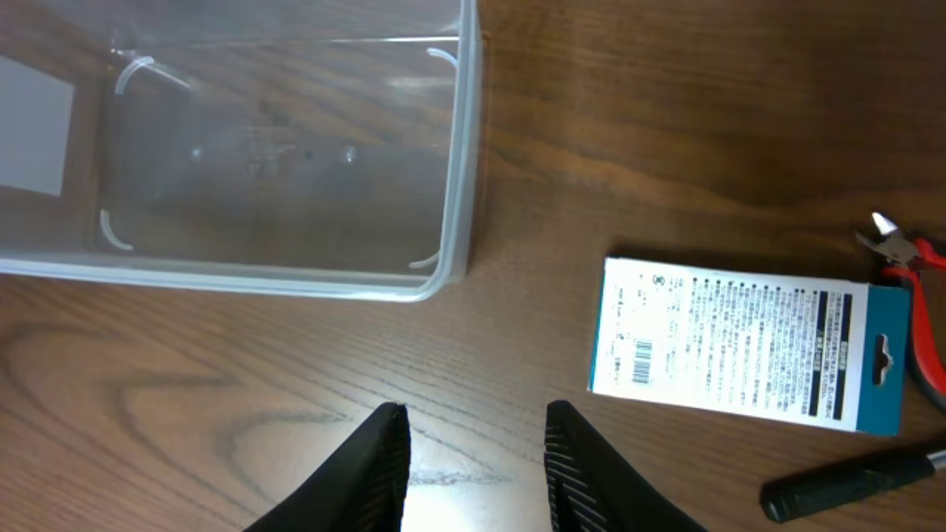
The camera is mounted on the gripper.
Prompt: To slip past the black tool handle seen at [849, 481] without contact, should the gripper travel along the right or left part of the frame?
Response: left

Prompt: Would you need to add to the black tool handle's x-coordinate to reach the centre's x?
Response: no

